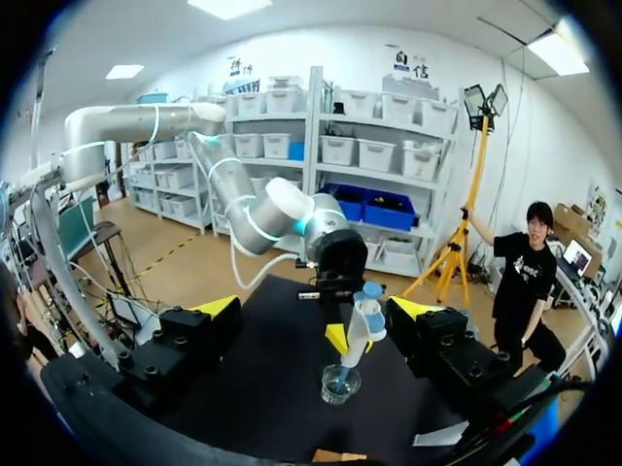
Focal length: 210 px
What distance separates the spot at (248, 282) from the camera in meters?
1.67 m
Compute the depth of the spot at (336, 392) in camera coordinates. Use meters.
0.26 m
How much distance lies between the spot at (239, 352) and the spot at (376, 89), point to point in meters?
2.22 m
